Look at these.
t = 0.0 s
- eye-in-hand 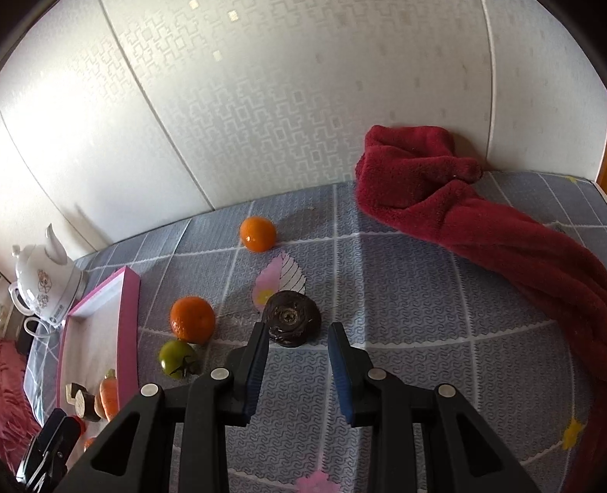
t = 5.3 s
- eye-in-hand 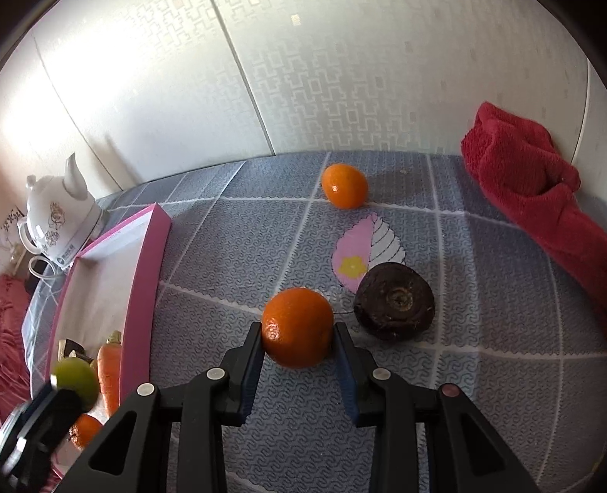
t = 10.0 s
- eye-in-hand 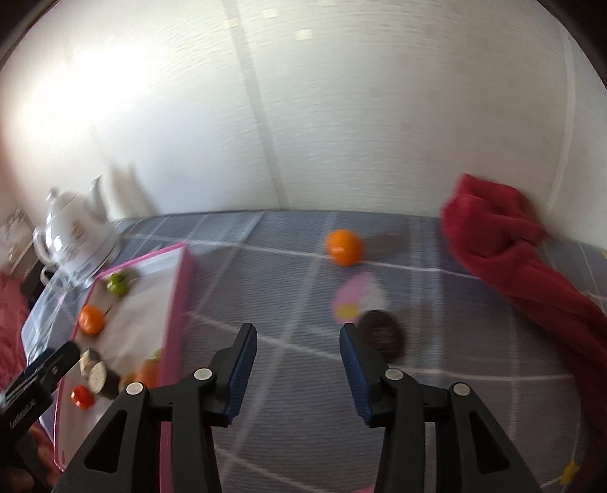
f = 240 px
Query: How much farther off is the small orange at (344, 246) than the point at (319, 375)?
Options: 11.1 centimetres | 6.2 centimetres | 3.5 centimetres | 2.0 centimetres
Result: 6.2 centimetres
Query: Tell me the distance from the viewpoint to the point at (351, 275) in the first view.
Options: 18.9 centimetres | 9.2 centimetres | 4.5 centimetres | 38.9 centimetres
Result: 18.9 centimetres
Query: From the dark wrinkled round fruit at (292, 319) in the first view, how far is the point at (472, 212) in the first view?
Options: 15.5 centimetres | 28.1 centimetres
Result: 15.5 centimetres
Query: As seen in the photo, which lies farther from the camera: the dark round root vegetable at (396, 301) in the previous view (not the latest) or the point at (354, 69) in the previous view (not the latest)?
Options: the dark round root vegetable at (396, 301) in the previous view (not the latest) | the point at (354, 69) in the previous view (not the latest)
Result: the point at (354, 69) in the previous view (not the latest)
